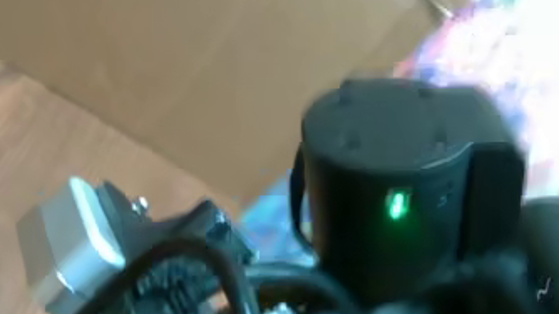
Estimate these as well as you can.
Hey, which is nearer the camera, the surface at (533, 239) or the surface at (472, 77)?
The surface at (533, 239).
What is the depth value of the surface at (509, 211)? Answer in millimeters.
187 millimeters.
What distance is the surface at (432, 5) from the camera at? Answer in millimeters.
737 millimeters.
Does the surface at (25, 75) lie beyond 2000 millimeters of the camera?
No.
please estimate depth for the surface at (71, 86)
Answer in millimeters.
788 millimeters.
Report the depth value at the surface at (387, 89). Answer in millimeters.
195 millimeters.
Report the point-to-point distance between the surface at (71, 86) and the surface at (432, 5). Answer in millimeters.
525 millimeters.
